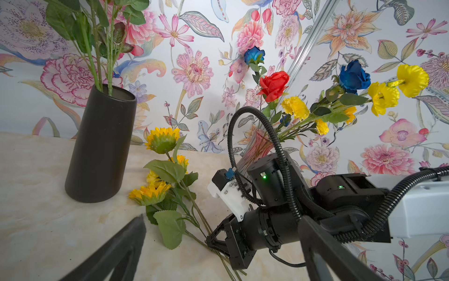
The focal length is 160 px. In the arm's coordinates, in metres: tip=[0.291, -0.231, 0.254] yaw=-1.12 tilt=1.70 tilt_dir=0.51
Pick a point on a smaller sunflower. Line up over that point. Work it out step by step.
Smaller sunflower: at (162, 138)
Where the gripper would land: below the image
Gap right in the image ≈ -0.114 m
Gap up in the image ≈ 0.311 m
Image right, in the arm's axes = (cos(yaw), sin(yaw)) = (cos(-1.12), sin(-1.12)) = (0.436, -0.900)
Image up, in the arm's axes = (-sin(yaw), cos(yaw)) = (0.900, 0.436)
Move = gap right · image right + gap up · image up = -0.114 · (0.436, -0.900) + 0.311 · (0.900, 0.436) = (0.230, 0.238) m
Target = tip + move = (0.291, -0.231) + (0.230, 0.238) = (0.521, 0.007) m
Length of the move = √(0.230² + 0.238²) = 0.331 m
Lined up before the move (within 0.02 m)? 0.331 ≥ 0.02, so no
